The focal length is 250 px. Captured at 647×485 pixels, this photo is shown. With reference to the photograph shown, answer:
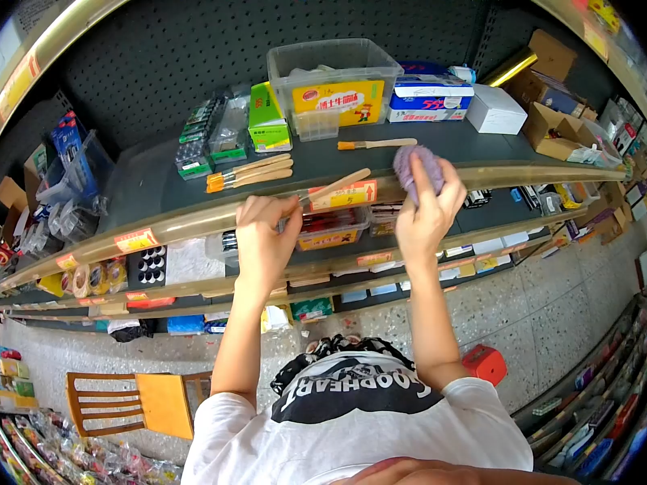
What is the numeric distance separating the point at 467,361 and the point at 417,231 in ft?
5.19

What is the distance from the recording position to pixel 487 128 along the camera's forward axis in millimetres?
371

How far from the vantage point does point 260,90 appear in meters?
0.37

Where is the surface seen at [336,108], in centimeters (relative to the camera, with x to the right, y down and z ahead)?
(2.1, -20.5, 34.3)

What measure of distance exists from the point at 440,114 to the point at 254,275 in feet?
1.38

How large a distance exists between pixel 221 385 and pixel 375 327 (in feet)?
4.05

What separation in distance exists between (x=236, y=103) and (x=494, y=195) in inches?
31.15

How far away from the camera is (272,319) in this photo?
1.12 metres

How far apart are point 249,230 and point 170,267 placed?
53.6cm

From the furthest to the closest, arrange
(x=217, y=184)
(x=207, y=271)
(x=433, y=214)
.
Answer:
1. (x=207, y=271)
2. (x=217, y=184)
3. (x=433, y=214)

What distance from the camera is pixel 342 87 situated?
0.31 m

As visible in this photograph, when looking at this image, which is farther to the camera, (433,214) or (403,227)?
(403,227)

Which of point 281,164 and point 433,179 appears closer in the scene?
point 433,179

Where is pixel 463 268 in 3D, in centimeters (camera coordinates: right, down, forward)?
(88.5, 15.9, 138.5)

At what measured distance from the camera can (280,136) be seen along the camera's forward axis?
343 millimetres

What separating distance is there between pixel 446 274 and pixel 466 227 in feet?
2.38

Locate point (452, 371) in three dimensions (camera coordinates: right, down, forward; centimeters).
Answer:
(20.6, 20.2, 31.6)

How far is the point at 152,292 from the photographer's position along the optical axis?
2.020 feet

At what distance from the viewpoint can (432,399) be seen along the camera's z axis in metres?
0.23

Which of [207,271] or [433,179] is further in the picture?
[207,271]

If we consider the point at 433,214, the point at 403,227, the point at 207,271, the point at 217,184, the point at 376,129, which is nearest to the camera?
the point at 433,214

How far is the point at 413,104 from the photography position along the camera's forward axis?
35.7 cm

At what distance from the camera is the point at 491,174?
0.34 meters
